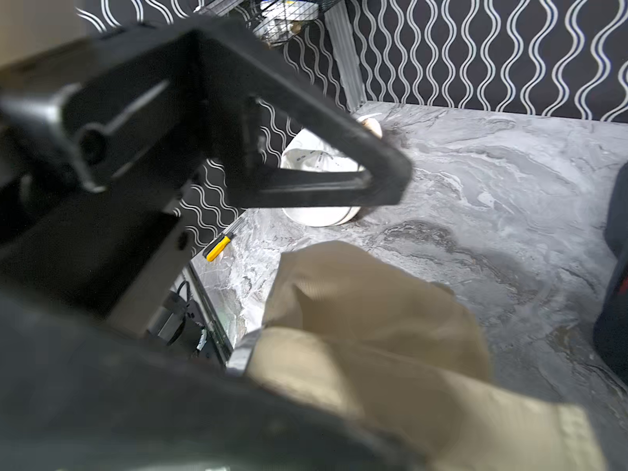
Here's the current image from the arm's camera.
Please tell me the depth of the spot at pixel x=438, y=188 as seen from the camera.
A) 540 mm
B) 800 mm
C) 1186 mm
A
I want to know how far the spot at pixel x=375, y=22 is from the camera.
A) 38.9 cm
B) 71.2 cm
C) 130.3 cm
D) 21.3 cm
B
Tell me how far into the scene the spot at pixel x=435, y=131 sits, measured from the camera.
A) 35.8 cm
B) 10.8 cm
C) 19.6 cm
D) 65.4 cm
D
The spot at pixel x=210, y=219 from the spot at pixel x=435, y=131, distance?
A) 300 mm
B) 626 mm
B
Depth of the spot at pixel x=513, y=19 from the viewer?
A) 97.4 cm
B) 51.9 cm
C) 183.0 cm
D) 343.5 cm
B
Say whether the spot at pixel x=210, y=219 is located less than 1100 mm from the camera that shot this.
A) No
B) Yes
B
